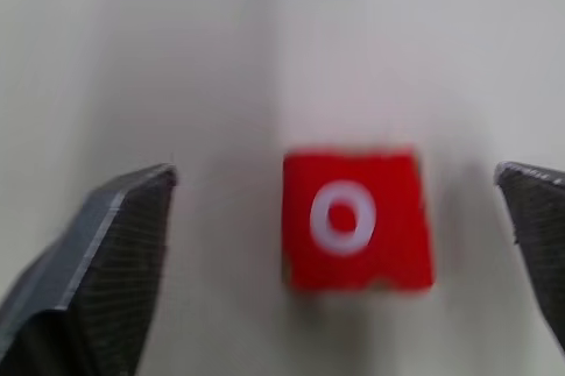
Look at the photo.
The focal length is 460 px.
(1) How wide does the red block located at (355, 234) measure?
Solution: 3.0 cm
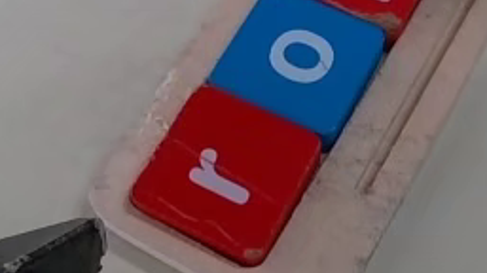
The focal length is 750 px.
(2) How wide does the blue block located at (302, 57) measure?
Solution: 3.1 cm
